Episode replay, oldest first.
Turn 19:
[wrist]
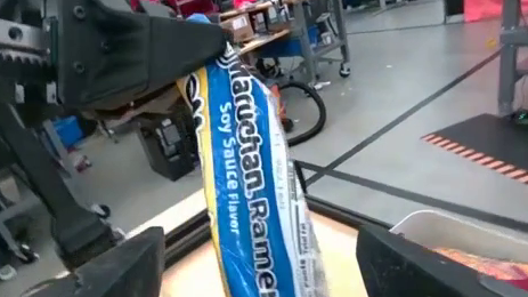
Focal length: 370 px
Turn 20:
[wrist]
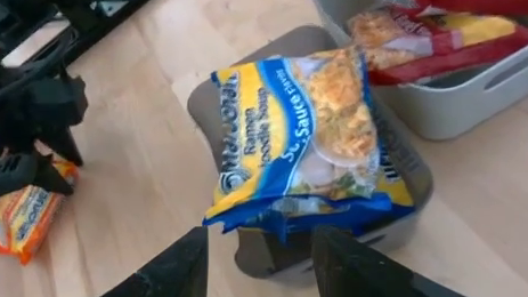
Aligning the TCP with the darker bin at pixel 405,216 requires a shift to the right.
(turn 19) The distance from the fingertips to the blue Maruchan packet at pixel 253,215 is 2.9 cm.
